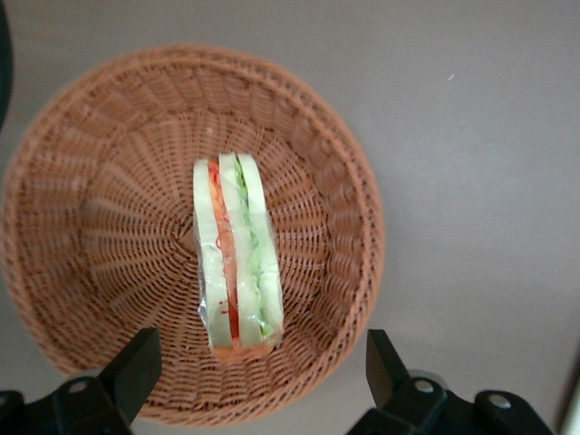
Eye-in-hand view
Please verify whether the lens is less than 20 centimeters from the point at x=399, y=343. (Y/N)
N
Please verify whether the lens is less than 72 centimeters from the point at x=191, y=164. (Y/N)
Y
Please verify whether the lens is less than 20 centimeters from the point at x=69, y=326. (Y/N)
N
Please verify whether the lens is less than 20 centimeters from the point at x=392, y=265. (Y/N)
N
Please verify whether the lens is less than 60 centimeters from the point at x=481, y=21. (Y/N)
Y
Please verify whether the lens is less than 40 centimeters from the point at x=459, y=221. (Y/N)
Y
